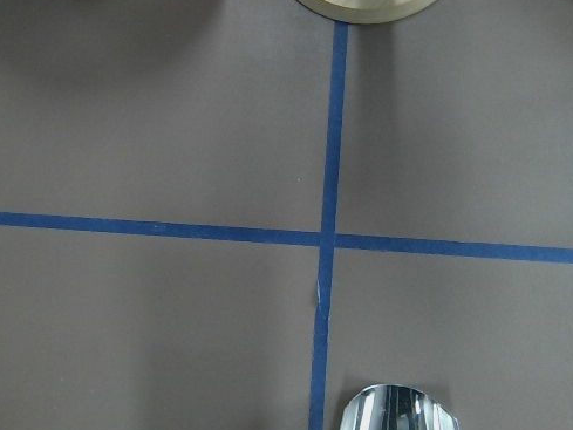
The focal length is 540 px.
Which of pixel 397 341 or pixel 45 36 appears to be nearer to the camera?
pixel 397 341

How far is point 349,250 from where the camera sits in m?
0.377

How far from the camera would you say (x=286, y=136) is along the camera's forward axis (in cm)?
38.9

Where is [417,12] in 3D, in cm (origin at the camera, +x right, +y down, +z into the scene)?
(9.3, -14.4, 39.4)

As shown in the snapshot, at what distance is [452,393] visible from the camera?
362mm

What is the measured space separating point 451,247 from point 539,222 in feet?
0.198

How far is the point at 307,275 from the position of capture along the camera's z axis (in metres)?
0.376

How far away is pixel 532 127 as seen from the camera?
0.381m

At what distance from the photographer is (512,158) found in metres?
0.379

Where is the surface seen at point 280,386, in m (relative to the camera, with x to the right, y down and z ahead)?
(-0.004, 0.117, 0.367)

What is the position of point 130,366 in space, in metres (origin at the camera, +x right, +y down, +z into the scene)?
(-0.110, 0.107, 0.374)

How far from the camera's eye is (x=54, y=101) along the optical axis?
0.401 meters

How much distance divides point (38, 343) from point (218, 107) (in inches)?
8.46

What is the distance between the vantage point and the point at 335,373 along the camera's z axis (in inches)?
14.44

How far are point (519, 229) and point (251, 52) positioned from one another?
0.224 m

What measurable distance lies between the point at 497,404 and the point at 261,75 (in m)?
0.277

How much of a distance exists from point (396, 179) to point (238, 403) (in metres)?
0.189

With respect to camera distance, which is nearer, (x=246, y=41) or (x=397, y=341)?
(x=397, y=341)

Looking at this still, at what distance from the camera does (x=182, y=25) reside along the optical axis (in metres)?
0.403

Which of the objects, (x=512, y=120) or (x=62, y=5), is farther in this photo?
(x=62, y=5)

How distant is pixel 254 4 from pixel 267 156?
11.5 cm
